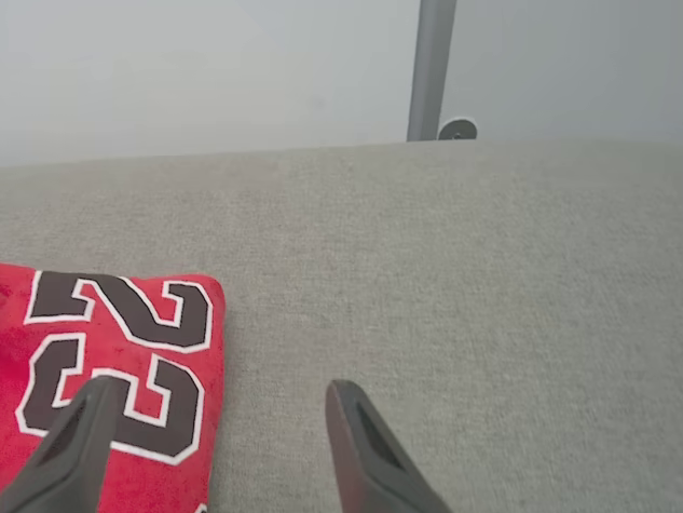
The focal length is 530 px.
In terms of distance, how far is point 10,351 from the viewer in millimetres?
197

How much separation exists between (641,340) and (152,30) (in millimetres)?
534

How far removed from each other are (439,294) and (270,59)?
0.400 m

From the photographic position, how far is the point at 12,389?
192 mm

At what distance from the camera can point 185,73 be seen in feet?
1.983

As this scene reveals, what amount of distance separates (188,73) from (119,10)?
3.88 inches

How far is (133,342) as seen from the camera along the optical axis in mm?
209

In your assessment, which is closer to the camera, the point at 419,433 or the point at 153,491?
the point at 153,491

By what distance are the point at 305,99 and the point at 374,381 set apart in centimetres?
44.7

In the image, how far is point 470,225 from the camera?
1.190 ft

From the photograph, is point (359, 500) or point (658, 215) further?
point (658, 215)

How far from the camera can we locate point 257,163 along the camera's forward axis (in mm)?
437

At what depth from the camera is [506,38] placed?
0.695 m

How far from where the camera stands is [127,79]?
0.602m

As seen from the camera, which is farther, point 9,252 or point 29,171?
point 29,171

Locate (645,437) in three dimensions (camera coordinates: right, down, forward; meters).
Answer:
(0.128, 0.078, 0.254)

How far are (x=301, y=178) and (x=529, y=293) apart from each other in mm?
179

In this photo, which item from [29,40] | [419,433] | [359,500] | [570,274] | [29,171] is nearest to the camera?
[359,500]

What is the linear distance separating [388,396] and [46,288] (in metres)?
0.165

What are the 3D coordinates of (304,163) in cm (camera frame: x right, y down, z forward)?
(-2.9, -7.3, 43.5)

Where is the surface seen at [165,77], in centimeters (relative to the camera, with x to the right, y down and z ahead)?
(-20.1, -20.9, 60.6)

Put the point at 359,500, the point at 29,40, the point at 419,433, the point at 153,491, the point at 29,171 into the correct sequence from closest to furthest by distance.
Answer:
1. the point at 359,500
2. the point at 153,491
3. the point at 419,433
4. the point at 29,171
5. the point at 29,40

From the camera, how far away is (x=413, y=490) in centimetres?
8.4
